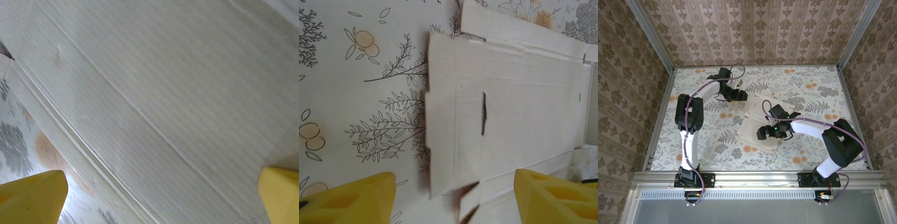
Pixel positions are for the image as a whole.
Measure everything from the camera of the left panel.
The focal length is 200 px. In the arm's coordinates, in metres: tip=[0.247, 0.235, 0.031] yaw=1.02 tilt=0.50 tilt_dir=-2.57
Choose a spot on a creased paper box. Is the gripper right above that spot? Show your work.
Creased paper box: at (164, 84)
Spot straight below the gripper: (179, 158)
Offset right in the picture ≈ -0.007 m
Offset up in the picture ≈ 0.042 m
Picture right, in the arm's axes = (cos(yaw), sin(yaw)) = (cos(1.02), sin(1.02)) = (0.523, 0.852)
Picture up, in the arm's axes = (-sin(yaw), cos(yaw)) = (-0.852, 0.523)
Move = offset right × picture right + offset up × picture up = -0.007 × (0.523, 0.852) + 0.042 × (-0.852, 0.523) = (-0.039, 0.016) m
Target = tip + move = (0.247, 0.235) + (-0.039, 0.016) = (0.208, 0.251) m
Length of the move = √((-0.039)² + 0.016²) = 0.042 m
Lined up (within 0.02 m)? 0.042 ≥ 0.02, so no
